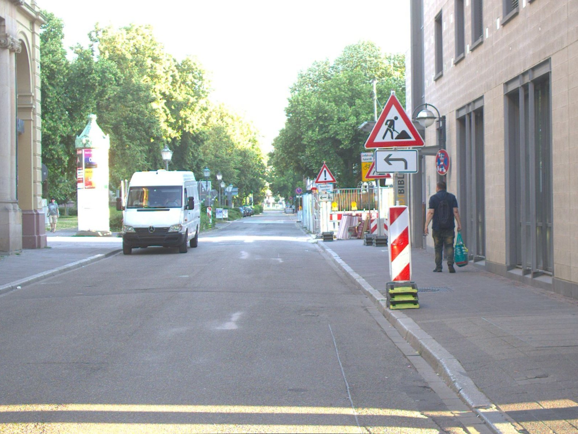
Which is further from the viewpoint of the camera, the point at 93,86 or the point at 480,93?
the point at 93,86

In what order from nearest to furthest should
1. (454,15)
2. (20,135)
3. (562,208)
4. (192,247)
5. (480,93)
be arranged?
(562,208)
(480,93)
(454,15)
(20,135)
(192,247)

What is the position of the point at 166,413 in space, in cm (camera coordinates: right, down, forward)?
(-90, 142, 904)

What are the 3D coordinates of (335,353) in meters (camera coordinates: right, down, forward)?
(0.47, 1.38, 12.56)

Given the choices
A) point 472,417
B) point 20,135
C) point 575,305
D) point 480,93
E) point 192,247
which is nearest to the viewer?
point 472,417

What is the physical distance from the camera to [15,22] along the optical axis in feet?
108

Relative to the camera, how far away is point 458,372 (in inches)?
432

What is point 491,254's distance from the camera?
25.7m

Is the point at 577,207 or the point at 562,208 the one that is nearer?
the point at 577,207

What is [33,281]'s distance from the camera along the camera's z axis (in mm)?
23727

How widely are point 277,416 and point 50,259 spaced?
76.7 ft

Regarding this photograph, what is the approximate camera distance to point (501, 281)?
2129 centimetres

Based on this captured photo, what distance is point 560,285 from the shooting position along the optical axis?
18306 millimetres

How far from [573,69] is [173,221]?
2028cm

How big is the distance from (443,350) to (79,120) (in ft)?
210

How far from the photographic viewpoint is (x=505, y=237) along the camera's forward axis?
2292cm

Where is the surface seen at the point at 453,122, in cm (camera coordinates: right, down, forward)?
(384, -219, 2890)

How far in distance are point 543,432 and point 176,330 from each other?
6.93 metres

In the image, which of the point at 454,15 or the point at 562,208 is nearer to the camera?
the point at 562,208

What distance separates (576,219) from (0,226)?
1754cm

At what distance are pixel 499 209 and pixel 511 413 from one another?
14.7 meters

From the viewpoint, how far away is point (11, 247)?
108 ft

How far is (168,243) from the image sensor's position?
36826 mm
